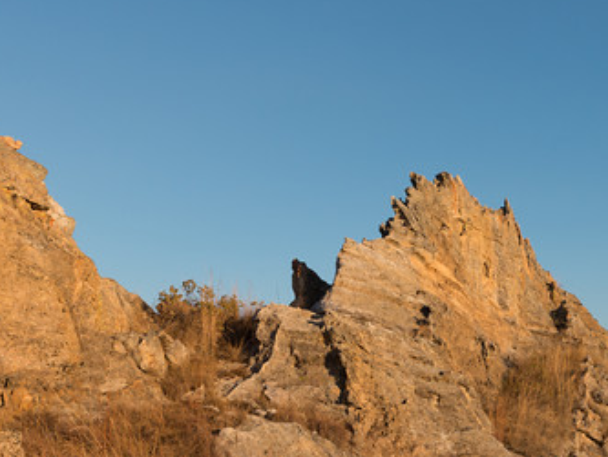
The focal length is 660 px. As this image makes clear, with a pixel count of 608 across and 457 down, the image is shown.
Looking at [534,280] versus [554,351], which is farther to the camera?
[534,280]

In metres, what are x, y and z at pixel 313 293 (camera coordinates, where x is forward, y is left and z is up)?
(12.23, -0.23, -1.26)

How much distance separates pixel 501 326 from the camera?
498 inches

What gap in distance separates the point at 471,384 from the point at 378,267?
258 cm

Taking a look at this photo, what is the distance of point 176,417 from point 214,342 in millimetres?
2929

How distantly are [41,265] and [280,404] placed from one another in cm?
323

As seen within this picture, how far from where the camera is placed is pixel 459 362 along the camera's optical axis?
1058 cm

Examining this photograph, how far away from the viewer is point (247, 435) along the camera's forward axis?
6.87 m

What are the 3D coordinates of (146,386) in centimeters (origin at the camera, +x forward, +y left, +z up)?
(837, 190, -201)

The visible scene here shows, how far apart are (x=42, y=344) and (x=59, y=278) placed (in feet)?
3.13

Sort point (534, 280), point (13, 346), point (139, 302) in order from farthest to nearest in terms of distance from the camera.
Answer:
1. point (534, 280)
2. point (139, 302)
3. point (13, 346)

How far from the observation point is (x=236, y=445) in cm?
670

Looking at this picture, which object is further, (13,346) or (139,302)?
(139,302)

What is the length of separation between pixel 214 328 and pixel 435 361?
3.51 metres

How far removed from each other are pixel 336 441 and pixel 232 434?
1444 millimetres

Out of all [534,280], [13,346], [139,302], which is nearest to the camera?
[13,346]

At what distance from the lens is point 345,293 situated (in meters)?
10.7

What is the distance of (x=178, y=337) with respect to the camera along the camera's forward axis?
35.0 feet

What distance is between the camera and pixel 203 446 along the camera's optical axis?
6720mm

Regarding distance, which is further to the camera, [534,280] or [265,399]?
[534,280]

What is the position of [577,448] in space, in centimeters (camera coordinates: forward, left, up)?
(932, -422, -338)

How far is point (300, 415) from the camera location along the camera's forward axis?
26.4 feet
